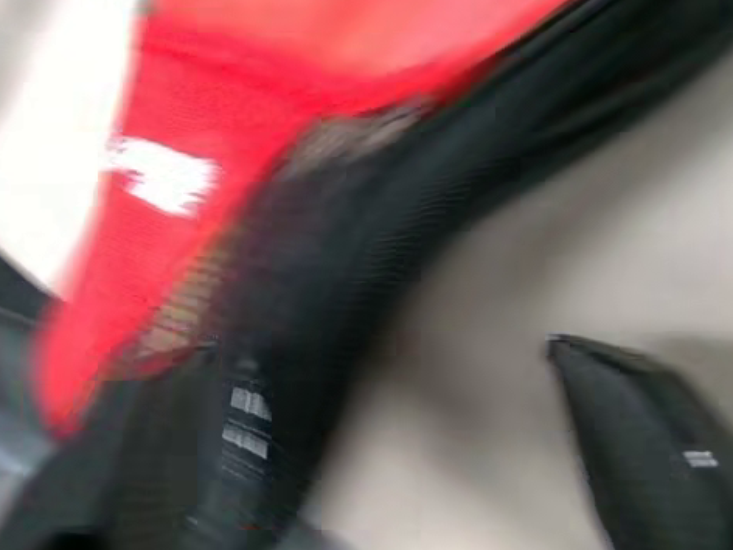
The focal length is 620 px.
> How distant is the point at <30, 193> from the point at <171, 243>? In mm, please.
Straight line: 105 millimeters.
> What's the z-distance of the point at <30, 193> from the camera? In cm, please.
It's 23.5 centimeters away.
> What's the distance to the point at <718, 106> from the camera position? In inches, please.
About 4.8 inches from the camera.
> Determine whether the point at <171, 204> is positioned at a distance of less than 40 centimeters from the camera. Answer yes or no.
yes
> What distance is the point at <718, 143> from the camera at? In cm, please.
12.0 centimeters.
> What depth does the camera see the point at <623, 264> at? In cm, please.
Close to 12.2 centimeters.
